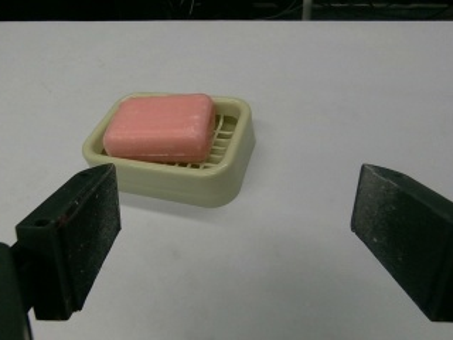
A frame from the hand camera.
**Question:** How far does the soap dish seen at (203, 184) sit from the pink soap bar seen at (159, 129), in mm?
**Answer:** 50 mm.

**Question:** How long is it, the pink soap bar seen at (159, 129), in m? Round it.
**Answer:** 0.08 m.

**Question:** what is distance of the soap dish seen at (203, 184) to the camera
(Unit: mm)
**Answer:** 204 mm.

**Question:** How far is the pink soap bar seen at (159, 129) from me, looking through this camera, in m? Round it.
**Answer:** 0.22 m.

